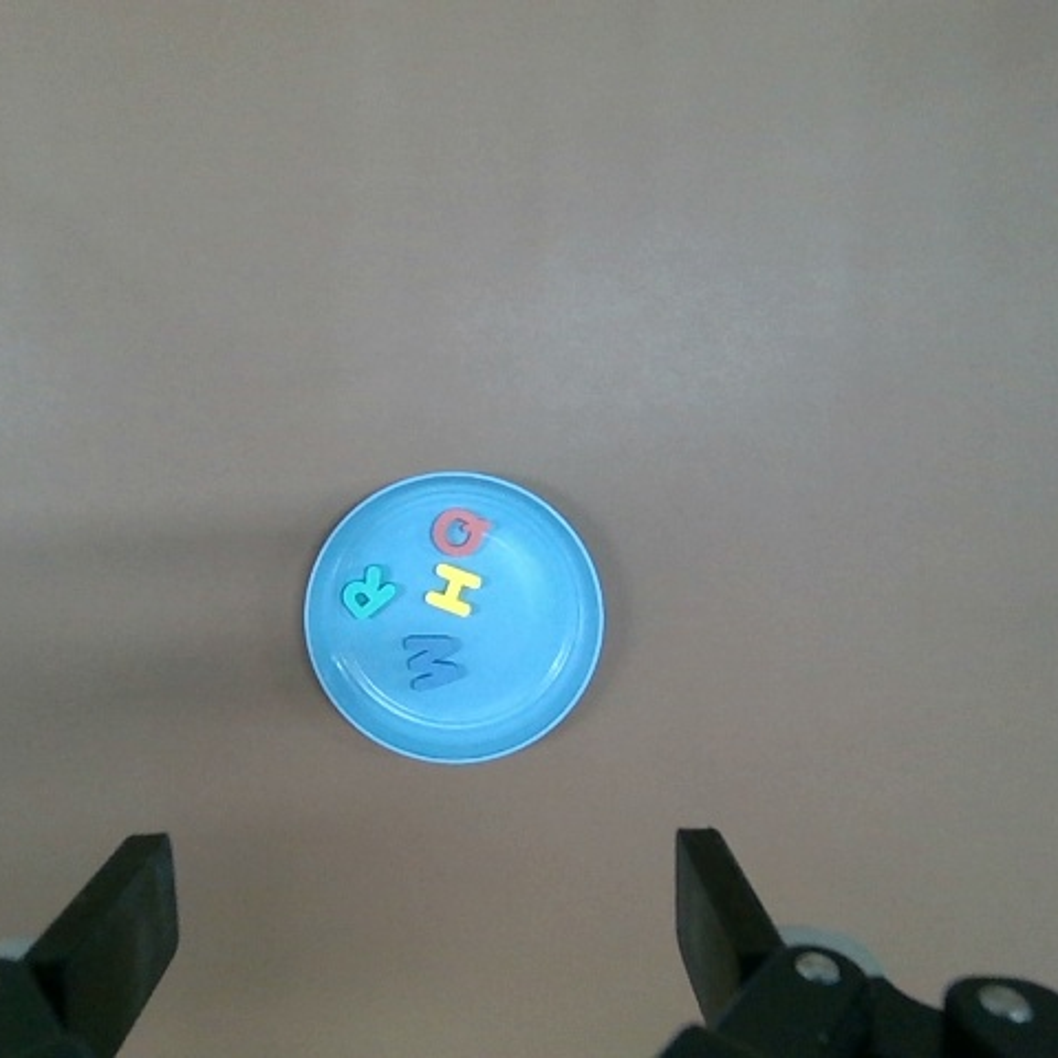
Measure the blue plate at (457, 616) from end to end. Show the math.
Real size: about 19.8 cm
Edges: (305, 617), (602, 617)
Size in pixels = 602 - 305 = 297 px
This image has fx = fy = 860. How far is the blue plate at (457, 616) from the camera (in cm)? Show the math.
Depth = focal length * real size / size in pixels = 860 * 19.8 / 297 = 57.3 cm
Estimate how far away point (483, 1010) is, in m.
0.627
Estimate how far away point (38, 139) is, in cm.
55.0
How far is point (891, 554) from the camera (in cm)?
57.9
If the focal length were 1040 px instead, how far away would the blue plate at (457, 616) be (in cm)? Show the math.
Depth = focal length * real size / size in pixels = 1040 * 19.8 / 297 = 69.3 cm
